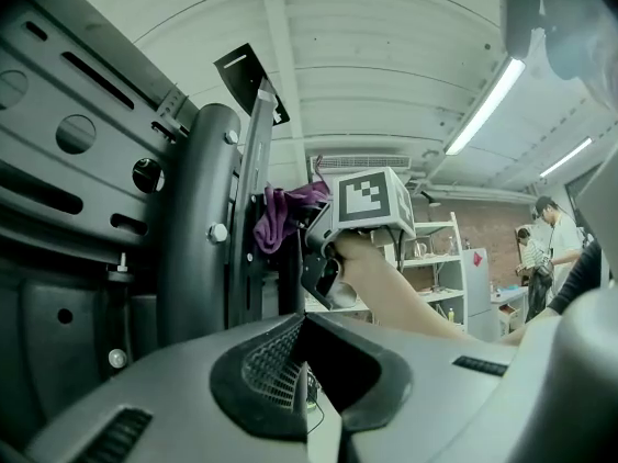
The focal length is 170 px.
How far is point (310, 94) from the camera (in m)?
1.276
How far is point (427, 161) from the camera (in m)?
2.039
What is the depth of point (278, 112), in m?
0.441
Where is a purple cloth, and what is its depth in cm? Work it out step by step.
Position in the image: (274, 225)
Edge pixels: (254, 235), (306, 184)
Span in the image = sqrt((306 - 254)**2 + (235 - 184)**2) = 73 px
Physical span ~ 11.1 cm
Depth = focal length * physical span / span in the image = 170 * 11.1 / 73 = 25.8 cm
